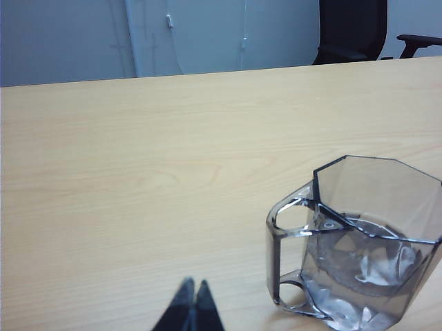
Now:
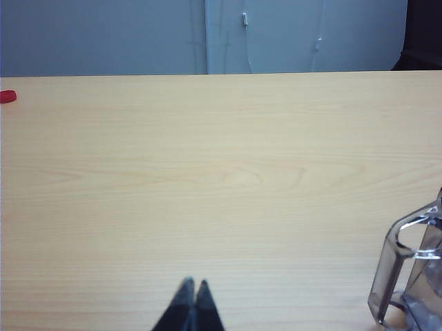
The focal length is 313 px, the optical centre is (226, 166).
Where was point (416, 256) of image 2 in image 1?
[290, 235]
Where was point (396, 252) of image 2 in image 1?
[273, 233]
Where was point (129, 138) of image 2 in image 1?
[36, 152]
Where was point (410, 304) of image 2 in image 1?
[306, 281]
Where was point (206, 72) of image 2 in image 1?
[135, 74]
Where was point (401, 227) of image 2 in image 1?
[279, 211]
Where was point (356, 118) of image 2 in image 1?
[269, 113]
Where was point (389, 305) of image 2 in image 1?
[289, 285]
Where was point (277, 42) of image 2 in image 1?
[204, 42]
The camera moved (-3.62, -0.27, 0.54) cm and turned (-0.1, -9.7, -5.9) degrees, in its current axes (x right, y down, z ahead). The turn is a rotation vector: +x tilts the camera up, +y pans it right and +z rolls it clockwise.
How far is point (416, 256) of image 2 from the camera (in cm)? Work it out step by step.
Same point in image 1: (290, 235)
Lens distortion: small
Corrected for the turn = (290, 235) rotated by (0.1, 9.7, 5.9) degrees = (340, 247)
Shift in x = 340 - 416 = -76 px
Pixels from centre = 340 - 226 = 114 px
Depth = (focal length · move right - pixels from centre · move ahead) / shift = (313 · (-3.62) - 114 · 0.54) / (-76) = (-1133.06 - 61.56) / (-76) = -1194.62 / (-76) = 15.7 cm
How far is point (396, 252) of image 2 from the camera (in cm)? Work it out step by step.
Same point in image 1: (273, 233)
Lens distortion: small
Corrected for the turn = (273, 233) rotated by (0.1, 9.7, 5.9) degrees = (321, 242)
Shift in x = 321 - 396 = -75 px
Pixels from centre = 321 - 226 = 95 px
Depth = (focal length · move right - pixels from centre · move ahead) / shift = (313 · (-3.62) - 95 · 0.54) / (-75) = (-1133.06 - 51.3) / (-75) = -1184.36 / (-75) = 15.8 cm
